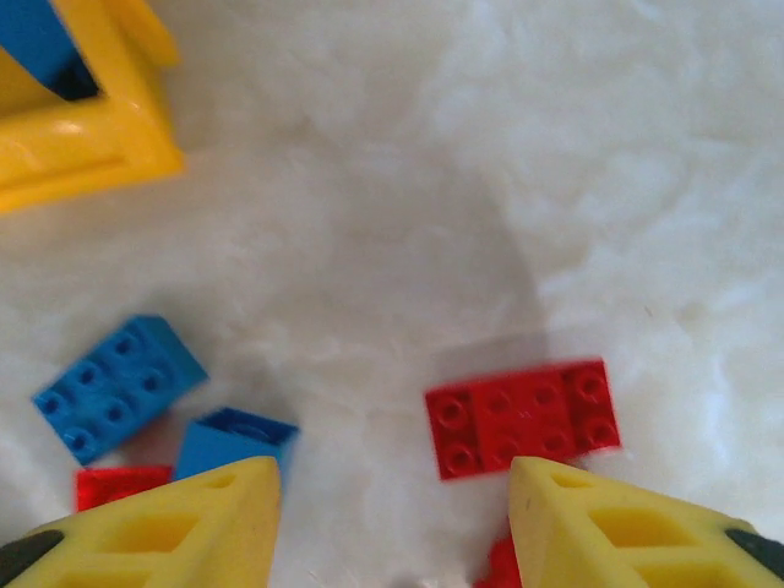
[request] If the yellow bin @ <98, 135> were nudged toward the picture's centre line, which way would it travel, right or left?
[reply] right
[request] Reading the photo left to right like a line of English text, do you come to the red lego @ <521, 417> after or before the photo's centre?
[reply] after
